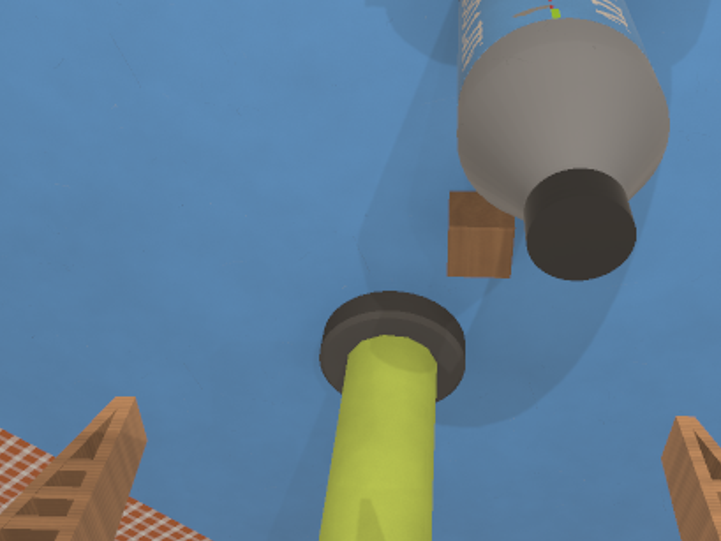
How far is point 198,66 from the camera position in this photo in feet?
1.25

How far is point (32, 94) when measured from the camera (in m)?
0.40

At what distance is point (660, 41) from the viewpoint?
1.129 feet

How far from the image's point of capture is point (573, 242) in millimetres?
209

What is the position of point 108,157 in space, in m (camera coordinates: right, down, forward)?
(-0.132, -0.060, 0.422)

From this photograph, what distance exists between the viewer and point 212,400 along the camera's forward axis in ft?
1.79

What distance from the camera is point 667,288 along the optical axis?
0.44 meters

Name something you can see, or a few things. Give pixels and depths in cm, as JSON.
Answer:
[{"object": "bottle", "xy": [556, 97], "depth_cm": 22.1}, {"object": "block", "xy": [478, 237], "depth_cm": 38.8}]

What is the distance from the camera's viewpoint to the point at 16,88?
1.314ft

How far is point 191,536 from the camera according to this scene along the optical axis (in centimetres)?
247.6

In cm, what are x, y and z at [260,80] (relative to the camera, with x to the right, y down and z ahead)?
(-4.8, -9.3, 38.1)
